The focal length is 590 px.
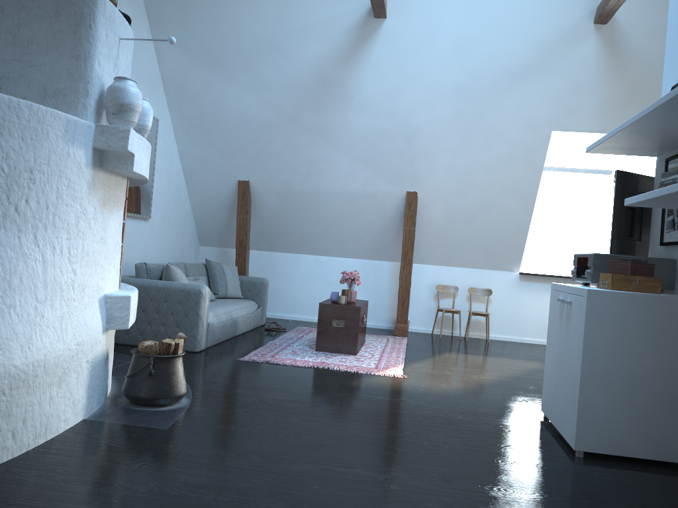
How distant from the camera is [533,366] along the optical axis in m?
6.07

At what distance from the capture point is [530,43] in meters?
6.07

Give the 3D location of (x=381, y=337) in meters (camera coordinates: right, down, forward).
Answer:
(0.52, 1.04, 7.30)

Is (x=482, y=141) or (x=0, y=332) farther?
(x=482, y=141)

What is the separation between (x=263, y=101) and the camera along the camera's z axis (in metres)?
6.97

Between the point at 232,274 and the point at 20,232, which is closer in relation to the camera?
the point at 20,232

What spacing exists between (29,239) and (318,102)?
4593 mm

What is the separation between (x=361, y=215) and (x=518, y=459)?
5046mm

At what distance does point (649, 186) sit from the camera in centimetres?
406

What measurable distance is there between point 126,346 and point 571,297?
3822 mm

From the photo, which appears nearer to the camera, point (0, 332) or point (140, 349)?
point (0, 332)

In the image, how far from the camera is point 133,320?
3.67m

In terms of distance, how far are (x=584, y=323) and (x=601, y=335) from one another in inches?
4.3

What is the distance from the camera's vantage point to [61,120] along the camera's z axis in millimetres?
2920

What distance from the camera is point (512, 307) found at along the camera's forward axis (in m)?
8.04

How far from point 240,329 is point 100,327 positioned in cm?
327

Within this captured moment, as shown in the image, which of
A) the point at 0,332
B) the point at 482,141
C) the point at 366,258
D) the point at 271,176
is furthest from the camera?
the point at 366,258

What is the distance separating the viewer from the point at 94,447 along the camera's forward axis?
2751 millimetres

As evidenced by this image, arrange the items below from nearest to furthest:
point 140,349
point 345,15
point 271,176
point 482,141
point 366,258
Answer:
point 140,349 < point 345,15 < point 482,141 < point 271,176 < point 366,258

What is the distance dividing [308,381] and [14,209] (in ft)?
8.17

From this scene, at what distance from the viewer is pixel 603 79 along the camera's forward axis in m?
6.18

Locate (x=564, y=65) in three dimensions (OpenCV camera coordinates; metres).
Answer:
(2.36, -1.97, 6.16)

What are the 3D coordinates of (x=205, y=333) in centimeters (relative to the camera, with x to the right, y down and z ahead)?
(-124, 74, 546)
